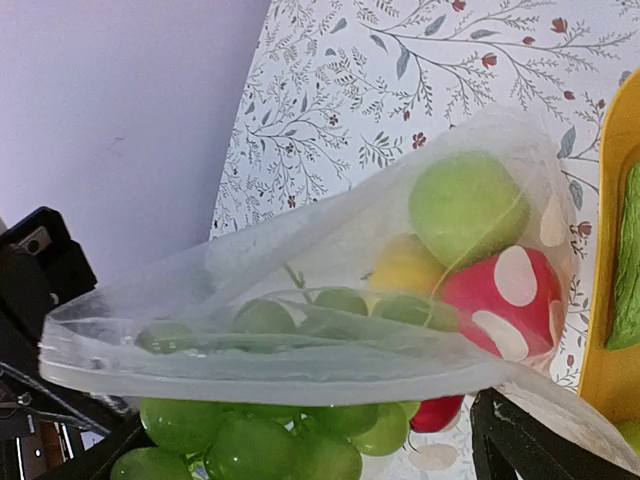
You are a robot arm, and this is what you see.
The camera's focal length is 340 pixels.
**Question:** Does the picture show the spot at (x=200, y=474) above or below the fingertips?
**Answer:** below

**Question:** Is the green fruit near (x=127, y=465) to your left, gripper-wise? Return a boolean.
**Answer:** true

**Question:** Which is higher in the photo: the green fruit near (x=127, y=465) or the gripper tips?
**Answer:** the gripper tips

